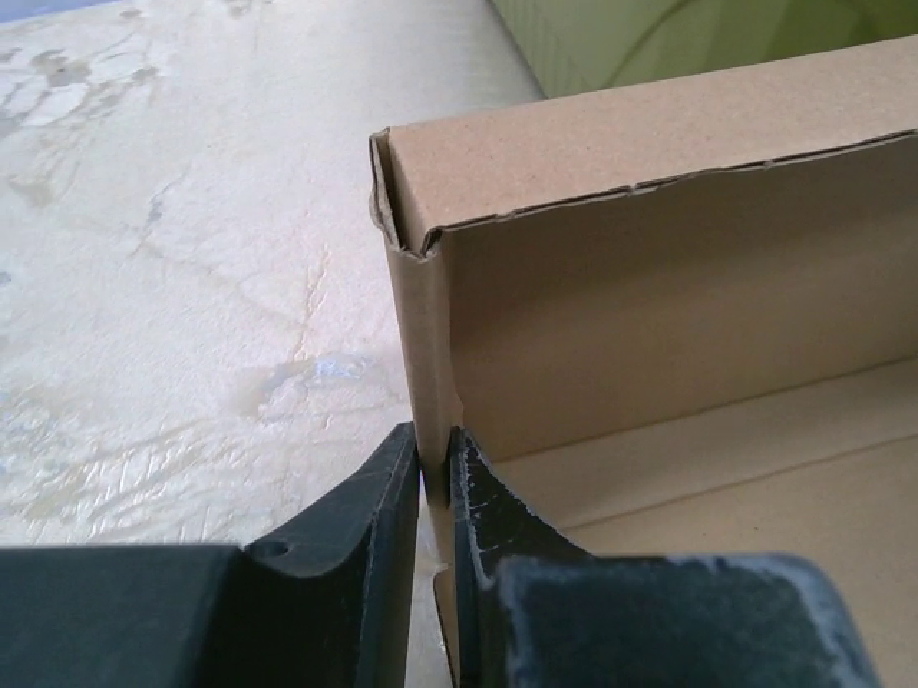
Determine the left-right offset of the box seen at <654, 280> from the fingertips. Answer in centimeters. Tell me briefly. From here, 5.6 cm to the right.
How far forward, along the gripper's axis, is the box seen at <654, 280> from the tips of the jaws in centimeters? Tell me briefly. 2.8 cm more.
